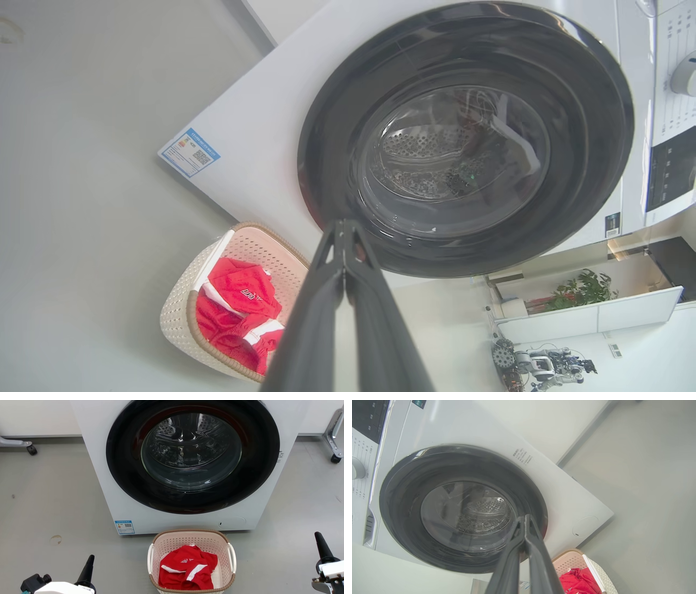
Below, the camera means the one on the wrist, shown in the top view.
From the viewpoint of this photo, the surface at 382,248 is 0.523 m away.
